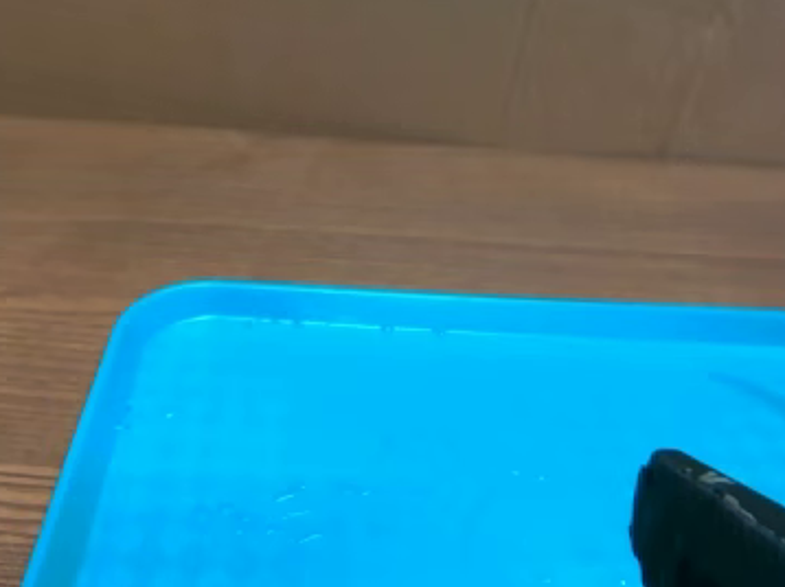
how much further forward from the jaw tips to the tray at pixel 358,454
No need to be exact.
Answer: 0.16 metres
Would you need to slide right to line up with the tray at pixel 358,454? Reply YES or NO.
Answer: YES
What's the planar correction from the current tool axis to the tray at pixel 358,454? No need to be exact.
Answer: right 0.03 metres and down 0.15 metres
